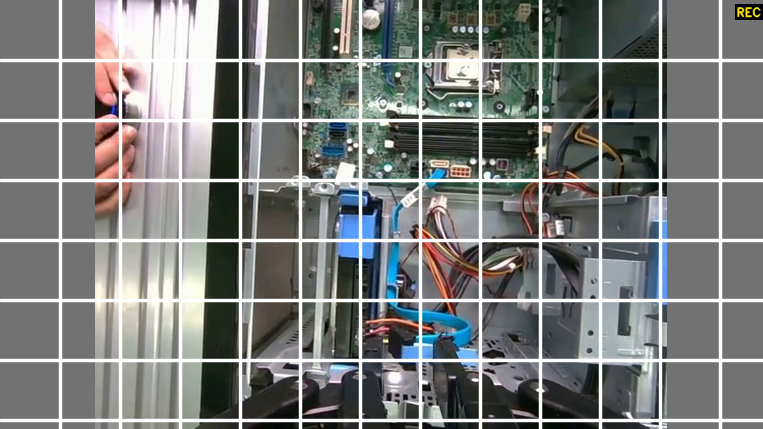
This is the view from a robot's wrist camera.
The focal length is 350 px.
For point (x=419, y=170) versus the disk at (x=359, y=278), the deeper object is point (x=419, y=170).
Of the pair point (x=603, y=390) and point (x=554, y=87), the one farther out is point (x=554, y=87).
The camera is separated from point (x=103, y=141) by 14 in.
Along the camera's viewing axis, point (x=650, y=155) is 14 in out.
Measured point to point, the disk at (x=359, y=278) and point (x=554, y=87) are 11 in apart.
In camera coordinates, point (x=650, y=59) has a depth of 10 in.
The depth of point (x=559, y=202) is 12 in.
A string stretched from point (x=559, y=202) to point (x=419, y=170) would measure 5 in.
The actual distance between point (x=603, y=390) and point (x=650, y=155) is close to 10 in.
